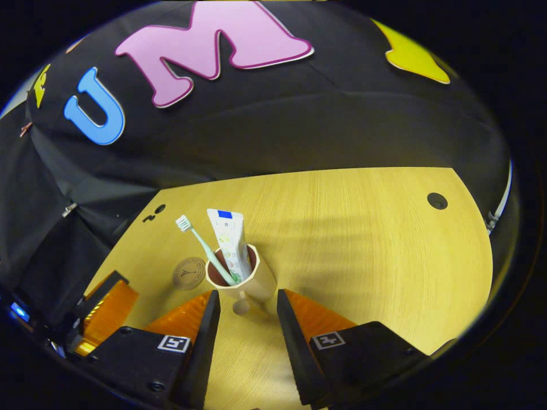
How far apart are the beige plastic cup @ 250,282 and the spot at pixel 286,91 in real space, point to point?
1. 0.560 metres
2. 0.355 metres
2

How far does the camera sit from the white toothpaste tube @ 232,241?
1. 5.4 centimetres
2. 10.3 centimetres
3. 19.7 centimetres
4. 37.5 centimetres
3

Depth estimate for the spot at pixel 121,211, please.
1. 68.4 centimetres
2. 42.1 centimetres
1

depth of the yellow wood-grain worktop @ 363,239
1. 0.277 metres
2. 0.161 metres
1

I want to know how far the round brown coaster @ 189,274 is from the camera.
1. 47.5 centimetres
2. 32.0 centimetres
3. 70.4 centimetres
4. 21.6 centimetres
2

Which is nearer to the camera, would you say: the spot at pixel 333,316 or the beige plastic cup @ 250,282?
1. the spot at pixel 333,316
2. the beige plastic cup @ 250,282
1

